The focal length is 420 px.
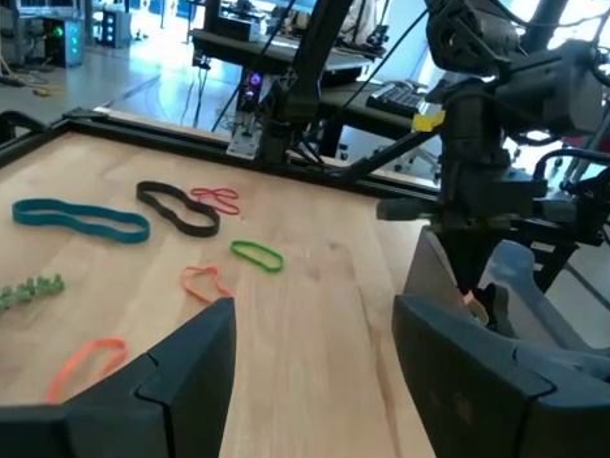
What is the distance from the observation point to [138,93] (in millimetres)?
4019

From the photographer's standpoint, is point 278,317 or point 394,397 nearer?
point 394,397

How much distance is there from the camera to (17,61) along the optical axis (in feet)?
13.269

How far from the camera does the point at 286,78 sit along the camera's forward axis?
0.691 meters

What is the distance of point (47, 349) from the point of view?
313 mm

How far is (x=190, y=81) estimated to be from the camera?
15.538 ft

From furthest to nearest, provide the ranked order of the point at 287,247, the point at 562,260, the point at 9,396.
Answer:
1. the point at 562,260
2. the point at 287,247
3. the point at 9,396

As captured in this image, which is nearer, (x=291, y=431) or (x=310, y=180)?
(x=291, y=431)

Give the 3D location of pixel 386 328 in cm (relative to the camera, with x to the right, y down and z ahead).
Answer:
(8.4, 10.4, 44.7)

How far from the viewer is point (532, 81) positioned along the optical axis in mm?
382

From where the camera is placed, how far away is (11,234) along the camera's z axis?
0.422 meters

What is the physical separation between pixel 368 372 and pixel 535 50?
0.577m

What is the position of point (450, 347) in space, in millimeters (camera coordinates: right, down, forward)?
(26, 22, 79)

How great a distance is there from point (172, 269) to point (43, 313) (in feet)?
0.434

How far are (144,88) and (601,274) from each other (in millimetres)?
4214

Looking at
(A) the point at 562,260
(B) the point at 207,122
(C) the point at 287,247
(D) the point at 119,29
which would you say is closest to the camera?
(C) the point at 287,247

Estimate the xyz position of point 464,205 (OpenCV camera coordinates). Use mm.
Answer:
(150, -22, 410)

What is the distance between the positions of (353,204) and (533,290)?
0.317 m

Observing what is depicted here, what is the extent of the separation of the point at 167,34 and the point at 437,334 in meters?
6.230

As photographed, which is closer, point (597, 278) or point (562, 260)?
point (562, 260)

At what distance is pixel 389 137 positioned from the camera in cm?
120.2

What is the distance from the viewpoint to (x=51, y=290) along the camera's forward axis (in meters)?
0.364

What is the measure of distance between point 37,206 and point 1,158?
141 millimetres
